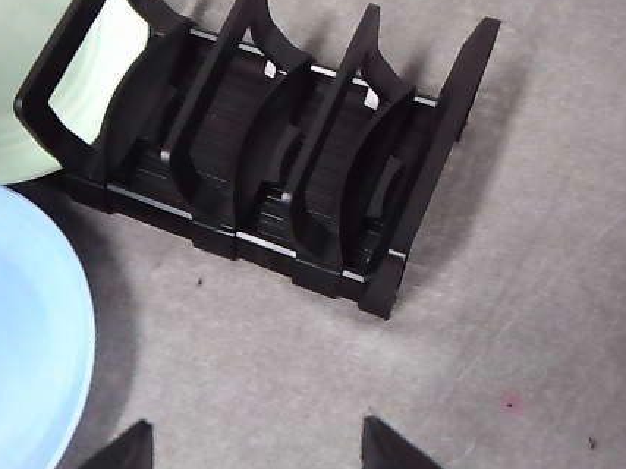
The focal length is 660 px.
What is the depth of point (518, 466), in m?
0.294
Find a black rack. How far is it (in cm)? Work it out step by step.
Position in the image: (298, 167)
Edge pixels: (58, 23), (442, 169)
Size in the image = sqrt((442 - 58)**2 + (169 - 23)**2) = 411 px
Real size ~ 18.0 cm
Depth = focal length * real size / size in the image = 660 * 18.0 / 411 = 28.9 cm
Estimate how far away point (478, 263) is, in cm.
32.6
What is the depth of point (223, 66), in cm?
29.4
